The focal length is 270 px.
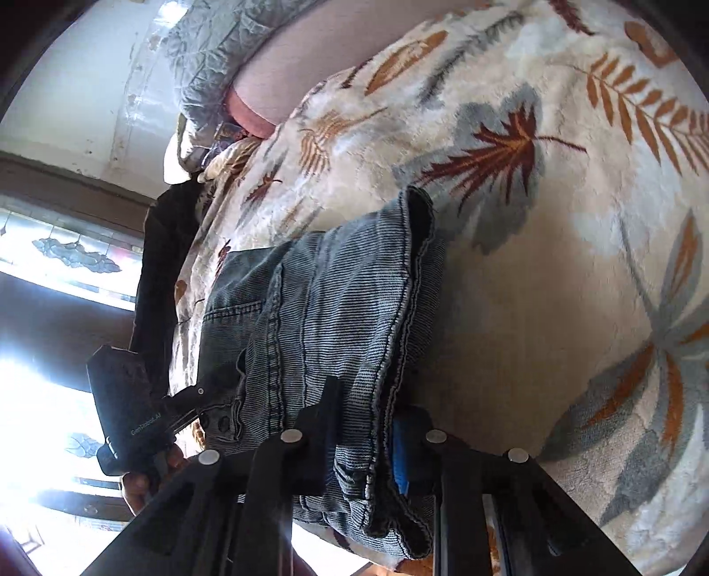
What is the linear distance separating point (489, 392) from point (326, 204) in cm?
22.8

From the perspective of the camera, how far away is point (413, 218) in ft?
0.40

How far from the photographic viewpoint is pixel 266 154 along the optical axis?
462mm

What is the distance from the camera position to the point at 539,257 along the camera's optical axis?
120mm

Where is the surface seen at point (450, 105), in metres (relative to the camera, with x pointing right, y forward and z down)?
(0.081, 0.180, -0.184)

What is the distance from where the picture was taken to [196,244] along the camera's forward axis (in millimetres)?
566

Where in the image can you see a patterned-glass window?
[58,252]

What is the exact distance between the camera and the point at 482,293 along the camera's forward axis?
0.14m

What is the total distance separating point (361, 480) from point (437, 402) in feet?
0.21

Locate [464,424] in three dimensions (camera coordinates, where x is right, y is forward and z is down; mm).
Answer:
(55, 127, 59)

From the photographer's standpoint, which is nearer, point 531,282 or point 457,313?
point 531,282

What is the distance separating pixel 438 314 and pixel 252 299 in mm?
147

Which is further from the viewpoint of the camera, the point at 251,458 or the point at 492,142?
the point at 492,142

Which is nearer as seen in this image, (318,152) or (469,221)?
(469,221)

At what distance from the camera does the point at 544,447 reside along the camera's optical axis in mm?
96

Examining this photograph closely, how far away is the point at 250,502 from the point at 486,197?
7.39 inches

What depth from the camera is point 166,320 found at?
59.1cm

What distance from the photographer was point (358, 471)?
0.10 meters
